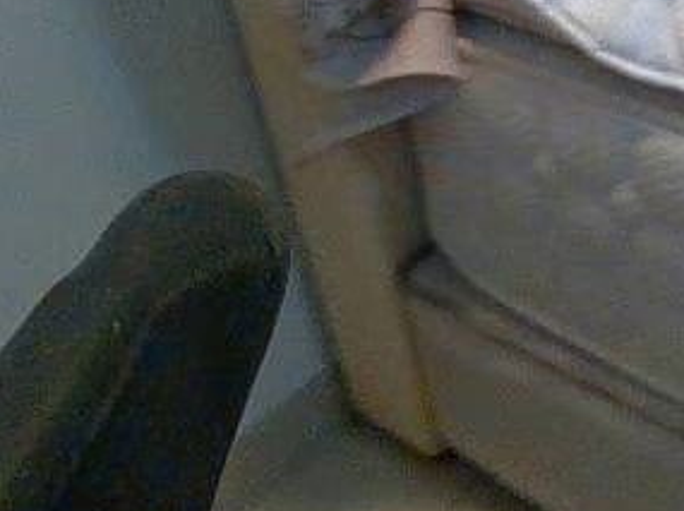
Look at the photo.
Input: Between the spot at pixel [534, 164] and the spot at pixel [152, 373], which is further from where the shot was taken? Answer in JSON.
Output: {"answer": "spot at pixel [534, 164]"}
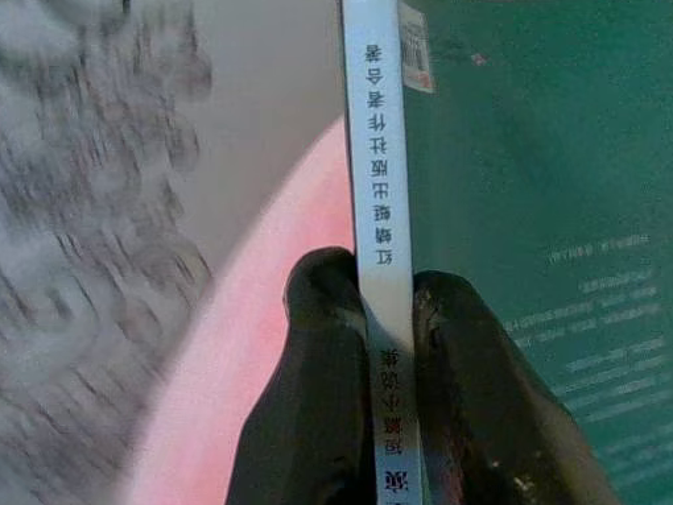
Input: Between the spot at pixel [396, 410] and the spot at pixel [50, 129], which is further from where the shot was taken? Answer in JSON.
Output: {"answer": "spot at pixel [50, 129]"}
